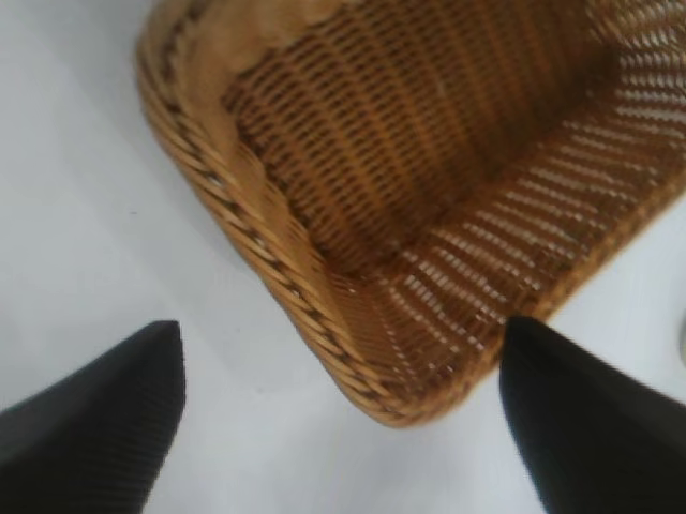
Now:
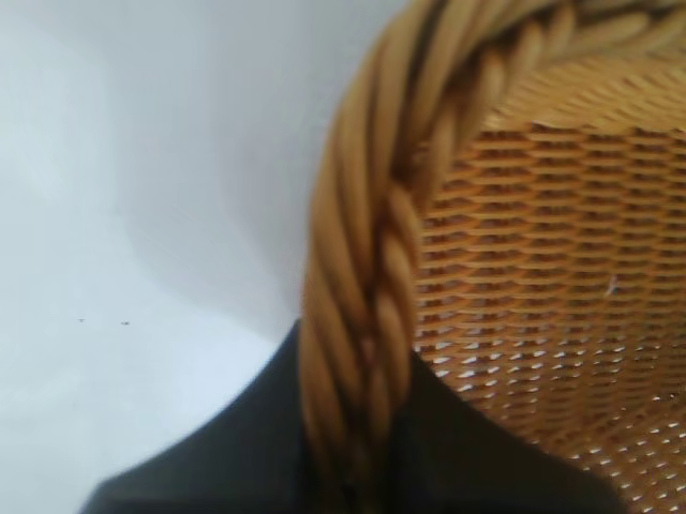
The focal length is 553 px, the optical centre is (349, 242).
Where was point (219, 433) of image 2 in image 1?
on the gripper
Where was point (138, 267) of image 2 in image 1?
[134, 166]
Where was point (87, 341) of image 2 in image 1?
[114, 231]
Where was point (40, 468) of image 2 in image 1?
[108, 342]
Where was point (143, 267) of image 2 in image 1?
[137, 165]
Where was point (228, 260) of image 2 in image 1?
hidden
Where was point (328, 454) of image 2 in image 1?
moved
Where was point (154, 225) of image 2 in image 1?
[136, 132]
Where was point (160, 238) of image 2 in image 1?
[143, 141]
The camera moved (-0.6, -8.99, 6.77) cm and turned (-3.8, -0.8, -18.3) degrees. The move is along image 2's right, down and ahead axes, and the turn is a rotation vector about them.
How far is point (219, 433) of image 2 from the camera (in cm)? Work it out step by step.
Same point in image 1: it moves with the camera, so can't triangulate
Estimated depth ≈ 7.3 cm
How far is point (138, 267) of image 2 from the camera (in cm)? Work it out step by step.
Same point in image 1: (134, 166)
Lens distortion: small
Corrected for the turn = (134, 166) rotated by (3.8, 0.8, 18.3) degrees = (180, 66)
Shift in y = 66 - 267 = -201 px
Pixels from centre = 66 - 242 = -176 px
Depth = (focal length · move down - pixels from centre · move ahead) / shift = (553 · (-8.99) - (-176) · 6.77) / (-201) = (-4971.47 - (-1191.52)) / (-201) = -3779.95 / (-201) = 18.8 cm
